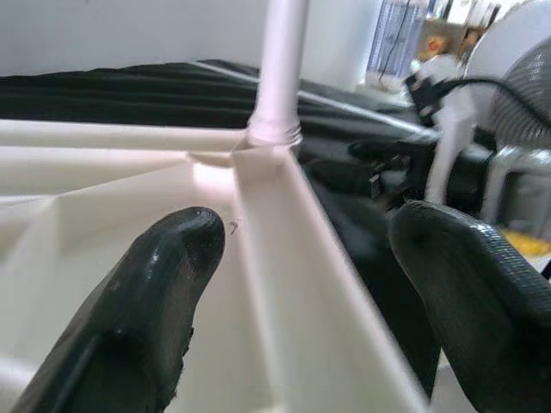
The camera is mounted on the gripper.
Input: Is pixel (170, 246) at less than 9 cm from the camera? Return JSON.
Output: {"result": true}
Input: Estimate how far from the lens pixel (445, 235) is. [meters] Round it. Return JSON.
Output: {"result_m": 0.08}
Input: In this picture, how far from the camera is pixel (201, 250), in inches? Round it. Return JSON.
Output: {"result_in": 3}
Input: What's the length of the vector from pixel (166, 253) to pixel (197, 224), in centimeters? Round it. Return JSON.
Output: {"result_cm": 2}
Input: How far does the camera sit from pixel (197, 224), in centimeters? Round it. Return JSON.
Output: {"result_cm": 9}
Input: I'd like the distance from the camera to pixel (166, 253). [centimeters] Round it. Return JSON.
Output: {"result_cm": 7}
